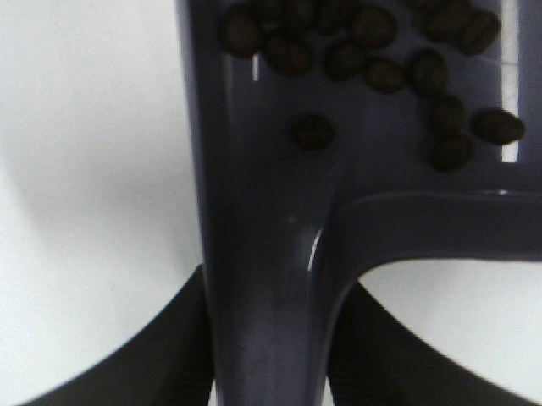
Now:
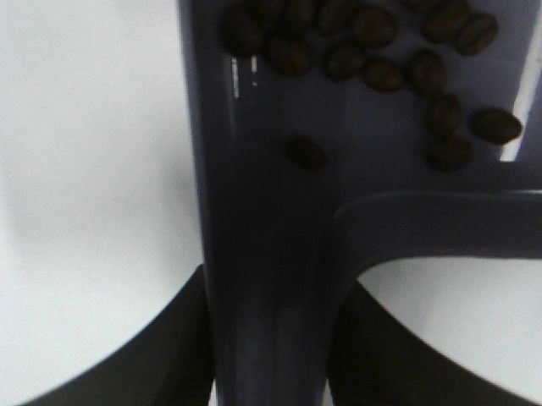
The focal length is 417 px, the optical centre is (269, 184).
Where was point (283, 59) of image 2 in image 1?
moved
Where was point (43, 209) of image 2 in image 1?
out of view
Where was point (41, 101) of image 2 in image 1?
out of view
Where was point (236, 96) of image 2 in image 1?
moved
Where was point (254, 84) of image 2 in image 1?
moved
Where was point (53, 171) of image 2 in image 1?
out of view
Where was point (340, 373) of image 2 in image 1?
on the gripper
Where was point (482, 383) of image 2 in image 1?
on the gripper
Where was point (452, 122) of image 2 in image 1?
moved
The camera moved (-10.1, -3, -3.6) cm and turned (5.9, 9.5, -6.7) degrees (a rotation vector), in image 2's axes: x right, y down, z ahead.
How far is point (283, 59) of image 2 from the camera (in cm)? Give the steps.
Match in image 1: it moved, so can't triangulate
Depth ≈ 10.6 cm
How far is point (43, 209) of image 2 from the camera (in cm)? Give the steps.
Match in image 1: out of view, so can't triangulate
Depth ≈ 13.3 cm
